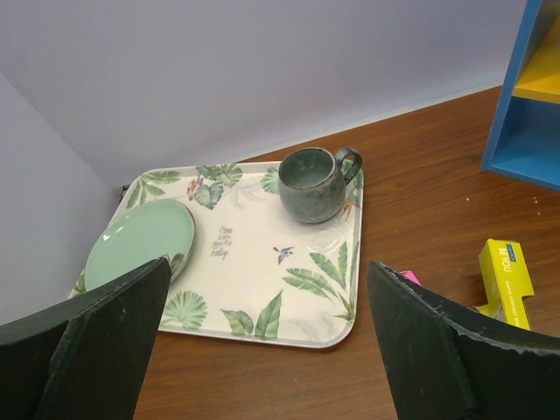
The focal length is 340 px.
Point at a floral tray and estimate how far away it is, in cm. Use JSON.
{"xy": [271, 279], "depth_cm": 47.6}
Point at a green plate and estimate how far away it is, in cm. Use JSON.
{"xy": [156, 229], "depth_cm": 57.5}
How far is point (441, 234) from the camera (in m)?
0.460
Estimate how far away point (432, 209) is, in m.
0.487
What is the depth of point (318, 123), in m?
0.650
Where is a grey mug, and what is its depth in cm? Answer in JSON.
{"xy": [316, 170], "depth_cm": 49.4}
